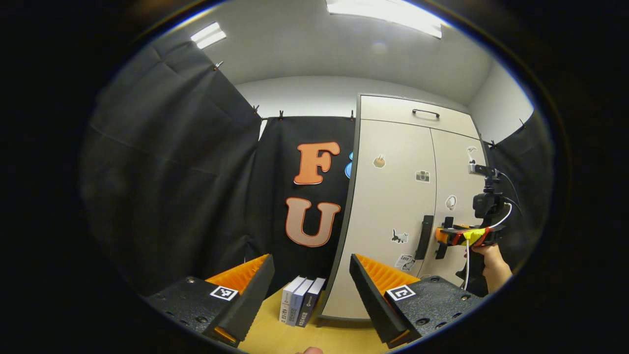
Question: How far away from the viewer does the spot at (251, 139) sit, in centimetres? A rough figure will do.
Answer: 104 centimetres

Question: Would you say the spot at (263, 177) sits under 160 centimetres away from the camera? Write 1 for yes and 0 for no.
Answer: 1

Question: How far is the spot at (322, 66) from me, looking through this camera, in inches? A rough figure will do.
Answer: 62 inches

